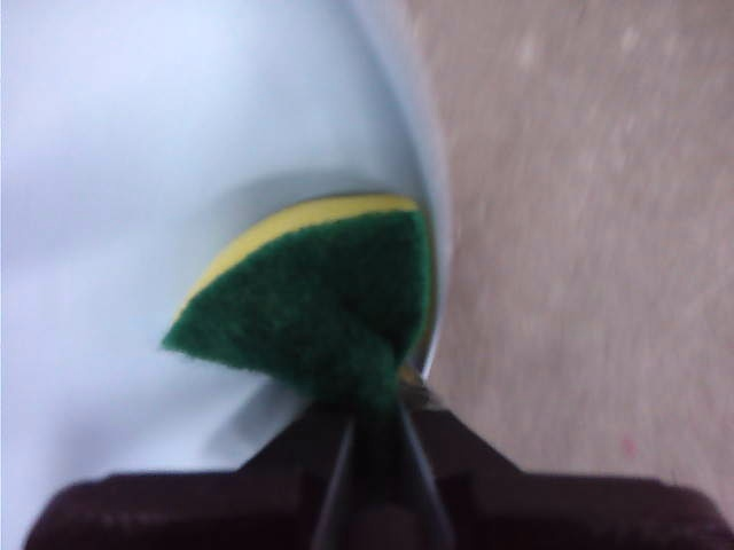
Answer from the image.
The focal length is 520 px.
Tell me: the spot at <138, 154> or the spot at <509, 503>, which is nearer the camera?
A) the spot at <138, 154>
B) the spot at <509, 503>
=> B) the spot at <509, 503>
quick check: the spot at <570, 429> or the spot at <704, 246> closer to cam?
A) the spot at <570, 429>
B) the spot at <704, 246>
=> A) the spot at <570, 429>
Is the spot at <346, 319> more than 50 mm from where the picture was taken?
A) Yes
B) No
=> A) Yes
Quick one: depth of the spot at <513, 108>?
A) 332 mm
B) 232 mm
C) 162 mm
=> A) 332 mm
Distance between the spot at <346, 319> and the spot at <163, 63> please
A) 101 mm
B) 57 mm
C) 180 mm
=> A) 101 mm
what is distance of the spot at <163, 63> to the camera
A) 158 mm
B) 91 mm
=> A) 158 mm
